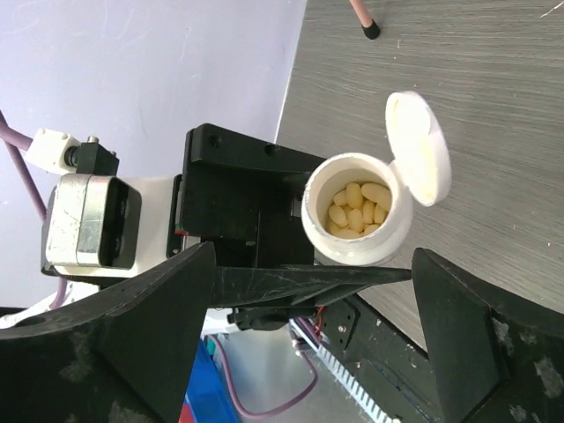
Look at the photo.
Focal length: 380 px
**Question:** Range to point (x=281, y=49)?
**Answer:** 72.2 cm

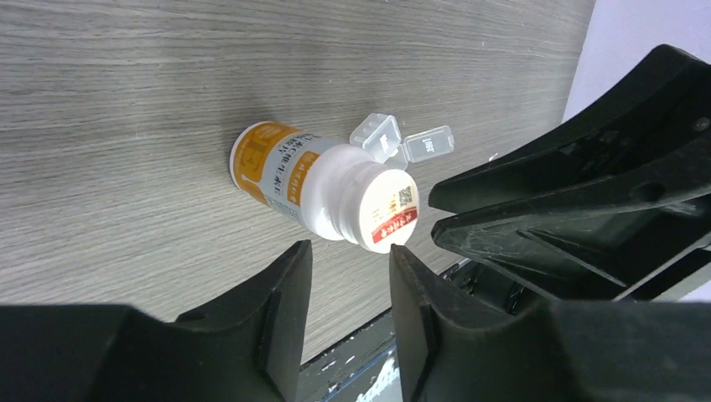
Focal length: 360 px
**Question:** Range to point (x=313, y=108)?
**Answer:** 25.2 cm

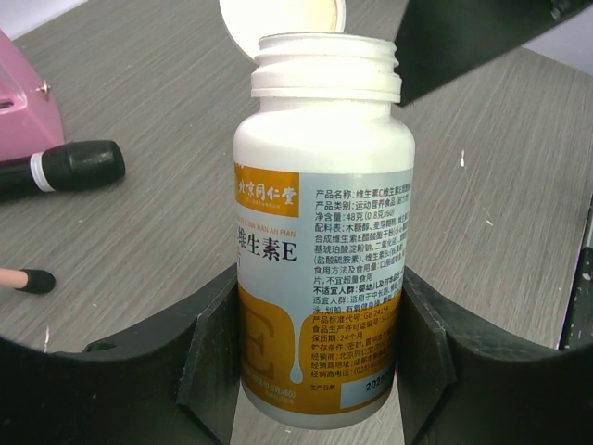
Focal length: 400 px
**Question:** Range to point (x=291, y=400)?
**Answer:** 10.6 cm

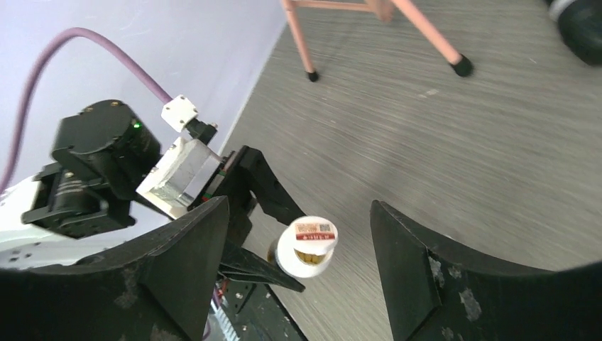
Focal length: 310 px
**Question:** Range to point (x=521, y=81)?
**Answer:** 33.1 cm

